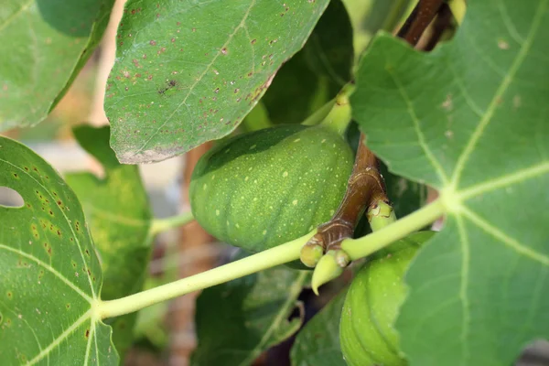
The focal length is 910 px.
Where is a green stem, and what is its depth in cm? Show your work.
Location: (204, 278)
Opposite edges: (98, 313), (314, 232)
Span in the image = sqrt((314 - 98)^2 + (313 - 232)^2) = 231 px
True span: about 5.3 cm
Depth = focal length * true span / span in the image = 910 * 5.3 / 231 = 20.9 cm
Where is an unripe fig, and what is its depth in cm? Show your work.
Location: (270, 185)
Opposite edges: (193, 212), (352, 156)
Span in the image = sqrt((352 - 193)^2 + (212 - 156)^2) = 169 px
True span: about 4.4 cm
Depth = focal length * true span / span in the image = 910 * 4.4 / 169 = 23.7 cm
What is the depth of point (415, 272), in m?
0.19
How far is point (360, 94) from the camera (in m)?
0.19
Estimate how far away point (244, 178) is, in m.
0.24
